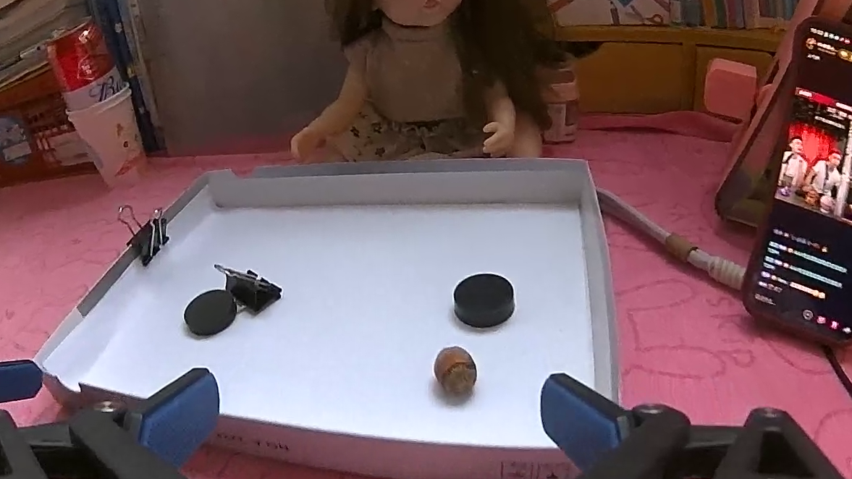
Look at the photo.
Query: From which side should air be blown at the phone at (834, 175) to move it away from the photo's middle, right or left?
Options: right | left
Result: left
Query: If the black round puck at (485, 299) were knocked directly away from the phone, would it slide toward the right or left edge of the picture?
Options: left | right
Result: left
